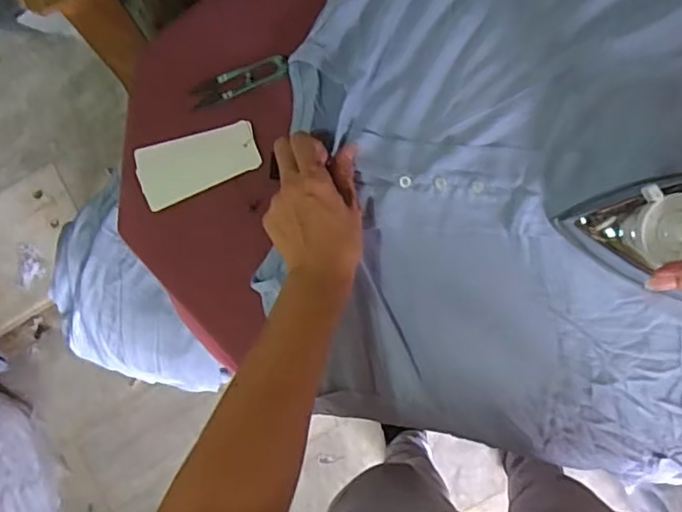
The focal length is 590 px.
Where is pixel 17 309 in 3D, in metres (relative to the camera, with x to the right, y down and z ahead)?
(-0.794, 0.132, 1.477)

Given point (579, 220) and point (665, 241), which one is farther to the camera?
point (579, 220)

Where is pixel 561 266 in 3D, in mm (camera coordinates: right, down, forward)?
(191, 9, 510)

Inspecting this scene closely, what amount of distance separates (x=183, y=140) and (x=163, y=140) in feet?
0.069

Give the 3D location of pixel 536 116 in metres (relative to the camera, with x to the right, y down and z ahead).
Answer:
(0.170, -0.121, 0.514)

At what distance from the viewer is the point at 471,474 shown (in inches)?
51.73

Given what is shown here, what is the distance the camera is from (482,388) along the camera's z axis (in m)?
0.531

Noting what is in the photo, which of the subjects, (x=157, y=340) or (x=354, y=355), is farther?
(x=157, y=340)

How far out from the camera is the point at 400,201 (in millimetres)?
533

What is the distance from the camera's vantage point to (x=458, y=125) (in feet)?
1.716

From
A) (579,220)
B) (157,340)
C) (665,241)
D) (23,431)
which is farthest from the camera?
(23,431)

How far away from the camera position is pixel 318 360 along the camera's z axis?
44.3 cm

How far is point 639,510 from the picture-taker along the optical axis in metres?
1.122

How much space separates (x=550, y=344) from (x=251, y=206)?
0.299 m

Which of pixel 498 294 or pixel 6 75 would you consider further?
pixel 6 75

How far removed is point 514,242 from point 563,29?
187 millimetres

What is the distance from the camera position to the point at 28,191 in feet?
4.870

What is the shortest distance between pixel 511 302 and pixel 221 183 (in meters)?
0.289

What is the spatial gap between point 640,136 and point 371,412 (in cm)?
34.1

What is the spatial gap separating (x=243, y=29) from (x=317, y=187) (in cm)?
17.9

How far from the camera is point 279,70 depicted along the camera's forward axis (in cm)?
55.0

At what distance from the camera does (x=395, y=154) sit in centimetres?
53.1

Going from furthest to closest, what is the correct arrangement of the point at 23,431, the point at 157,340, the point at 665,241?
the point at 23,431
the point at 157,340
the point at 665,241
